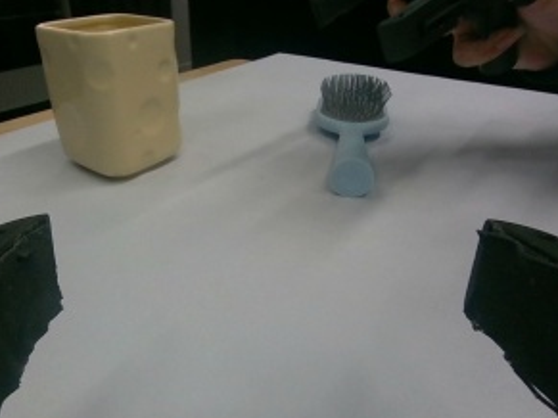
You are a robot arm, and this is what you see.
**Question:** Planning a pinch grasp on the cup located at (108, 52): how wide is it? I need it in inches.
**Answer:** 3.8 inches

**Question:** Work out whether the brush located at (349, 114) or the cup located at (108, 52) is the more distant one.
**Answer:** the brush

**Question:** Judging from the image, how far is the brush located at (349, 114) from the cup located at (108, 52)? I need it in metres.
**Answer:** 0.227 metres

